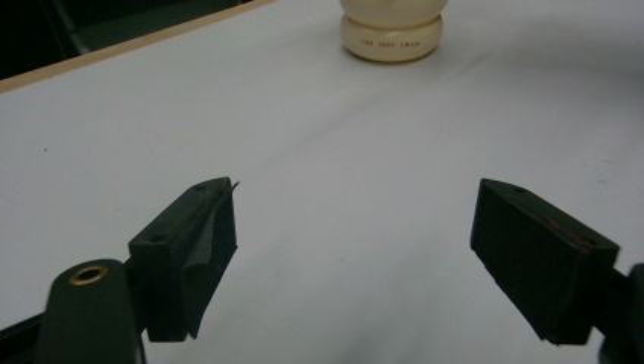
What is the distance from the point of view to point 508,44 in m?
0.343

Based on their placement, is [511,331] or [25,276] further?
[25,276]

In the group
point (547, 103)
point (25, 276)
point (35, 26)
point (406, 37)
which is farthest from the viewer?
point (35, 26)

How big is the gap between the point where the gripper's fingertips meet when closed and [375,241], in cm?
7.1

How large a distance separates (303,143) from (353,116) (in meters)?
0.050

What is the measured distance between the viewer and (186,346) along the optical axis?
0.468ft

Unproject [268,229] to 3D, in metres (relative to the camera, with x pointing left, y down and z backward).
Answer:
(0.030, 0.027, -0.186)

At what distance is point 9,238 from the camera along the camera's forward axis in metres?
0.189

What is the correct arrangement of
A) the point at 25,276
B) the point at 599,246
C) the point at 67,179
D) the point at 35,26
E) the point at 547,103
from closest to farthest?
the point at 599,246 → the point at 25,276 → the point at 67,179 → the point at 547,103 → the point at 35,26

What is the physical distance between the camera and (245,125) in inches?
10.20

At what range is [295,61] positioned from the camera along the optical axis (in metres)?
0.337

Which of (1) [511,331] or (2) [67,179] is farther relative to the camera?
(2) [67,179]

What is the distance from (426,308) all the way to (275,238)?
84mm

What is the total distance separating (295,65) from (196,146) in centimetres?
14.1

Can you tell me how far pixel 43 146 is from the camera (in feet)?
0.826

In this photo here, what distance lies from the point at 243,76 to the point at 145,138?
0.112m

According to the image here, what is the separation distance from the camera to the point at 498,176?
207mm

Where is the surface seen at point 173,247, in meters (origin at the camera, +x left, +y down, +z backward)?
(0.030, 0.013, -0.067)

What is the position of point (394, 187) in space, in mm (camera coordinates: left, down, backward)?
(-44, 3, -205)

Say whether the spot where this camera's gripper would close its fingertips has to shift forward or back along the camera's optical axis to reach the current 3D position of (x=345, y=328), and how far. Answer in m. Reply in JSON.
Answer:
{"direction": "forward", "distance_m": 0.032}

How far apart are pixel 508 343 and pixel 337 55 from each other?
0.292 m

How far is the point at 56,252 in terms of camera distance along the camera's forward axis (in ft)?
0.593

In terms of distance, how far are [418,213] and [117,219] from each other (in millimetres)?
178

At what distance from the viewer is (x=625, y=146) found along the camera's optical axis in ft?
0.734

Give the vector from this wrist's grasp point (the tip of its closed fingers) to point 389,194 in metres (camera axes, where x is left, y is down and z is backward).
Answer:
(-0.031, 0.000, -0.087)

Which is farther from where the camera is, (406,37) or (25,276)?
(406,37)

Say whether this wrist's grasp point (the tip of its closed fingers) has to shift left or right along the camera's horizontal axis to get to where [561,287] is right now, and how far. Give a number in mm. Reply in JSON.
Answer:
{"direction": "right", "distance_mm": 41}
